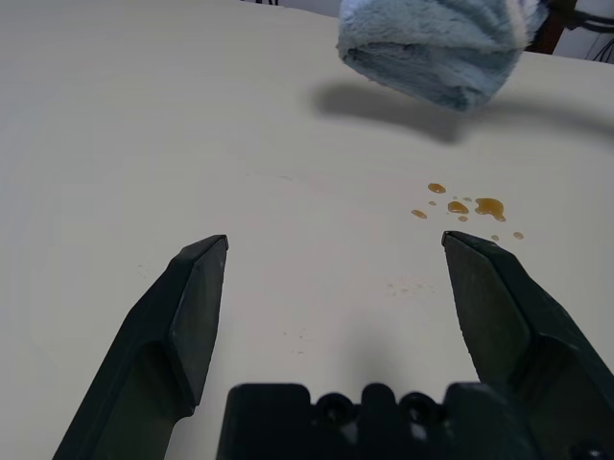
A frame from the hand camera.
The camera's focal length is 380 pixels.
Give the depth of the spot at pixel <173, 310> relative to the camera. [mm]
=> Around 84 mm
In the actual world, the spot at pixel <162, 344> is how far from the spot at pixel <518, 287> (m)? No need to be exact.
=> Around 0.08 m
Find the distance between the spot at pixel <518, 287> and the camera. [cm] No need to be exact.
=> Around 9 cm
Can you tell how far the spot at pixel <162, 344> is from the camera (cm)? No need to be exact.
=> Around 8 cm
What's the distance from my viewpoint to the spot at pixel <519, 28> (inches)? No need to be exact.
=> Around 11 in
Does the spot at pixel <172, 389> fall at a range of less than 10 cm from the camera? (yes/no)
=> Yes
